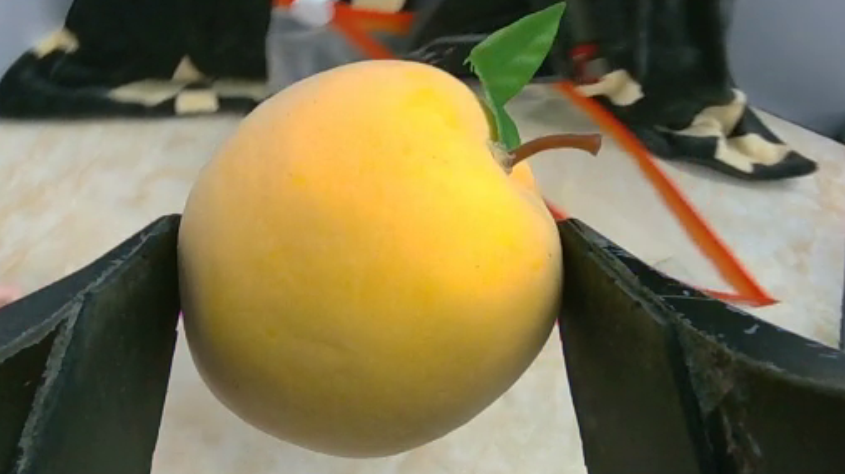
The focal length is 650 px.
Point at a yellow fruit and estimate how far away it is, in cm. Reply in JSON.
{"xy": [371, 267], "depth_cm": 10.3}
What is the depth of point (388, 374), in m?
0.104
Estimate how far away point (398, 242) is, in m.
0.104
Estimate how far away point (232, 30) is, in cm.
55.3
